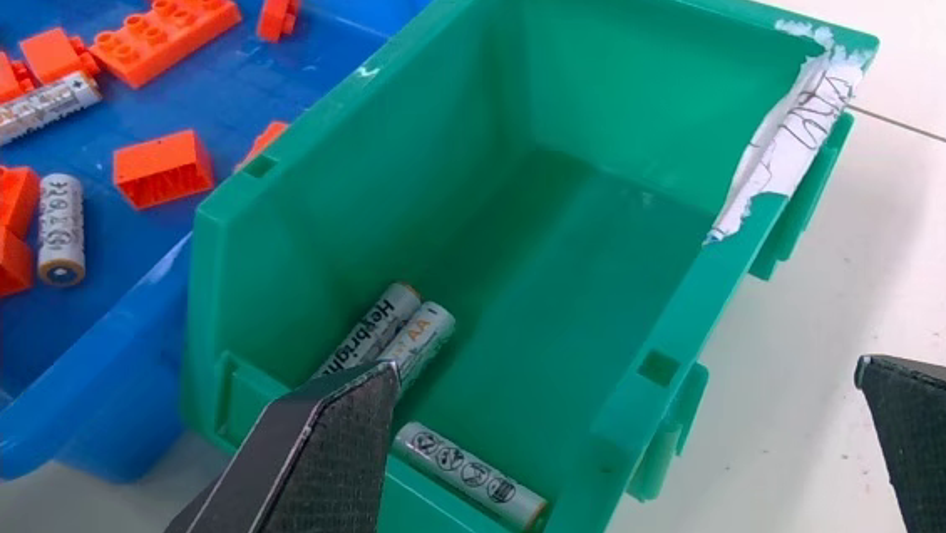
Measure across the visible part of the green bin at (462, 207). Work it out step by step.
Physical span ≈ 12.5 cm
Opposite edges: (314, 108), (705, 371)
Span in the image = sqrt((705 - 314)^2 + (371 - 108)^2) = 471 px
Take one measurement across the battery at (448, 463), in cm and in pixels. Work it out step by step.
Physical span ≈ 4.7 cm
Opposite edges: (399, 433), (538, 518)
Span in the image = sqrt((538 - 399)^2 + (518 - 433)^2) = 163 px
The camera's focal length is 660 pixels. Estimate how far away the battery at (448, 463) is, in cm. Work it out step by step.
Distance from the camera = focal length * physical span / span in the image = 660 * 4.7 / 163 = 19.0 cm
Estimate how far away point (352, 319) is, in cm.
22.2
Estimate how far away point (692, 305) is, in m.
0.151
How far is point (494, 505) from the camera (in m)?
0.179
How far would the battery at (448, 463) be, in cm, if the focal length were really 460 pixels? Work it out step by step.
Distance from the camera = focal length * physical span / span in the image = 460 * 4.7 / 163 = 13.3 cm
